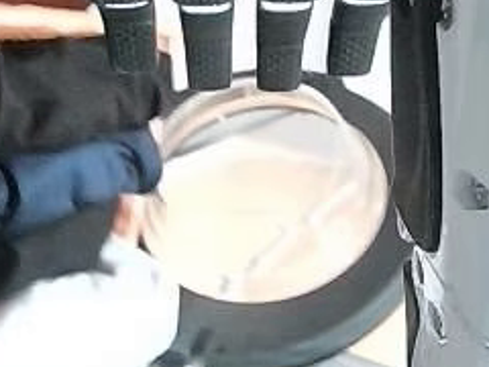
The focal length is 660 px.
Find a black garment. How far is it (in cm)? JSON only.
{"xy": [53, 94], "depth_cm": 45.3}
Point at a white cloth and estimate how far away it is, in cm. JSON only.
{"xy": [13, 361], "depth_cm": 45.2}
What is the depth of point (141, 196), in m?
0.623
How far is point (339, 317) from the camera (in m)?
0.620
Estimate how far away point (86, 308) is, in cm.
53.5
